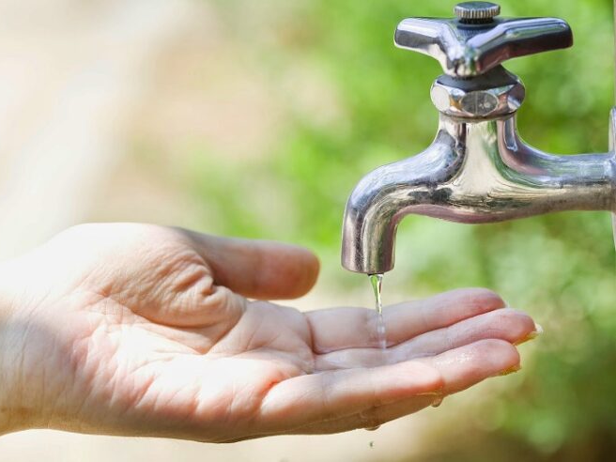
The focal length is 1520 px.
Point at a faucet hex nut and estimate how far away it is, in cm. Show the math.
Pixel: (477, 100)
Edge pixels: (432, 100), (522, 100)
Size in pixels = 522 - 432 = 90 px
True size ≈ 2.8 cm
Depth = focal length * true size / size in pixels = 1520 * 2.8 / 90 = 47.3 cm
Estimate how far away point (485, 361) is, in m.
0.509
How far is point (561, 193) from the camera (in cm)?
49.3
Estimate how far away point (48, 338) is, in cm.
55.6
